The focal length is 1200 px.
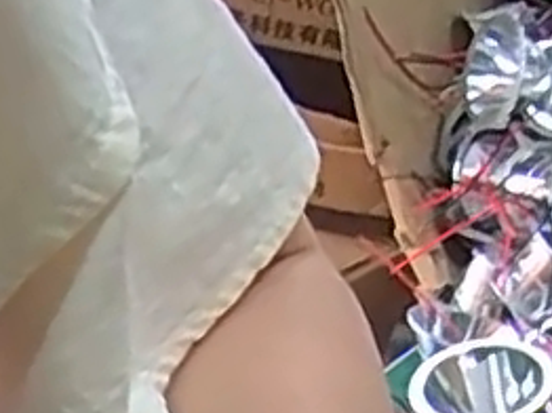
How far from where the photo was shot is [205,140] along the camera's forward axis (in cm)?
27.3

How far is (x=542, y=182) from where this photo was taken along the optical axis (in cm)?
45.5

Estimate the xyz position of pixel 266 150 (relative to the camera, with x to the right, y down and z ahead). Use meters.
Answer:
(-0.002, -0.013, 0.288)

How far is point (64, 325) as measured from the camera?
0.225 metres

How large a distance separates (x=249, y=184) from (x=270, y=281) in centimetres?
2.7

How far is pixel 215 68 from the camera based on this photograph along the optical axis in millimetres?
274

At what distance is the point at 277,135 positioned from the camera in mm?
293

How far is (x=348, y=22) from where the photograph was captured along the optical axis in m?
0.464

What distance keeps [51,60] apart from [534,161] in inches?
12.24

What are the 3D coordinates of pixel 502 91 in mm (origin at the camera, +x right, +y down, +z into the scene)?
(89, -45, 468)

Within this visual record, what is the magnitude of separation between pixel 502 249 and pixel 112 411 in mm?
250

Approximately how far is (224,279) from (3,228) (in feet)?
0.275

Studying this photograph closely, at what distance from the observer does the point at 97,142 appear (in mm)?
202

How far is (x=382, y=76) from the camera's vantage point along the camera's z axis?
1.568 feet

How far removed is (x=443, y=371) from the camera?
1.217 feet

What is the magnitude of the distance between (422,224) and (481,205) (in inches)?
1.01

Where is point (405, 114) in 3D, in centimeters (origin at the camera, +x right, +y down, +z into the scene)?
(5.3, -3.8, 49.4)

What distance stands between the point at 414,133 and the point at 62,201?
30.6 cm
